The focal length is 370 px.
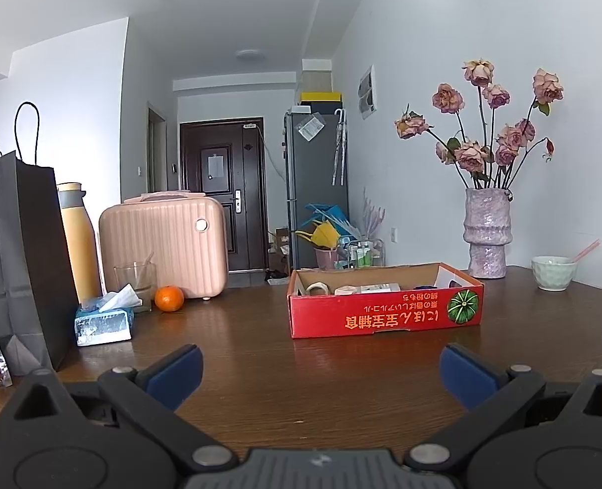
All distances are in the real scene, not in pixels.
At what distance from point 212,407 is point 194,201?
0.52 meters

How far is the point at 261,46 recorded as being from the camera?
359.9cm

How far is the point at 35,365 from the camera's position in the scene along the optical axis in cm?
42.1

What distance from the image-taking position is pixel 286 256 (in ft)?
14.22

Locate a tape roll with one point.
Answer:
[319,289]

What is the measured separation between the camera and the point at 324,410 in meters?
0.36

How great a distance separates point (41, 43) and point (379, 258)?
359.3cm

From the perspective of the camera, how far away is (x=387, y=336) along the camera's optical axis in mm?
553

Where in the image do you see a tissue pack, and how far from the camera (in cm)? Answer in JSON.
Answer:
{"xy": [104, 321], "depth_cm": 56.1}

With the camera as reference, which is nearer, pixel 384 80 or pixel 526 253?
pixel 526 253

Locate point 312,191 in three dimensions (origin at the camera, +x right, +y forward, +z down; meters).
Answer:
(0.100, 3.387, -0.485)

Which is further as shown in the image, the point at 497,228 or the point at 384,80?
the point at 384,80

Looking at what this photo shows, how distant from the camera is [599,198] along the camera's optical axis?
26.67 inches

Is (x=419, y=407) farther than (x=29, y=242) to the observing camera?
No

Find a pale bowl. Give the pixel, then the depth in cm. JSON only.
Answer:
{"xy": [553, 273], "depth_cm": 69.2}

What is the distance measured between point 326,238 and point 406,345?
2.50 m

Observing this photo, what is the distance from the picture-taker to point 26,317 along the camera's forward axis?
1.368 ft

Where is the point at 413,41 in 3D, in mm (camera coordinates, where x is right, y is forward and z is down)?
(571, 1681, -1073)

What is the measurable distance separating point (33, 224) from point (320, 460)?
1.886ft

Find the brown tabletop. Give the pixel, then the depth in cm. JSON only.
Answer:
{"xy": [275, 371], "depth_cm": 46.4}

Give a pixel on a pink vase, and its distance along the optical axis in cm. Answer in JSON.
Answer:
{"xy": [487, 234], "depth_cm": 86.1}

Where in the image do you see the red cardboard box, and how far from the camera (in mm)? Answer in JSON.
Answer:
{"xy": [387, 309], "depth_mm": 559}

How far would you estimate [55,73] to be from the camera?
2535mm
